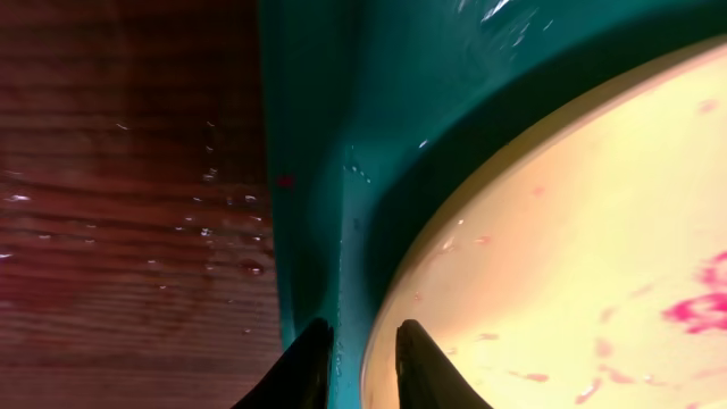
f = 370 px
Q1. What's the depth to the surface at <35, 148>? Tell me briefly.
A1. 3 inches from the camera.

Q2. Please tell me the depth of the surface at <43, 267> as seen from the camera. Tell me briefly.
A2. Around 4 inches.

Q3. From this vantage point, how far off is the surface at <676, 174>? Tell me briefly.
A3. Maybe 3 inches.

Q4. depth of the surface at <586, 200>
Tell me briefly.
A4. 4 inches.

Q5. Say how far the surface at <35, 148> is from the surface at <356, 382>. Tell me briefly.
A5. Around 4 inches, point to point.

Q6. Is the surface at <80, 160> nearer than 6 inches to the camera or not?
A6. yep

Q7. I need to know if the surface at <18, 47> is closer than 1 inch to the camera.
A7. nope

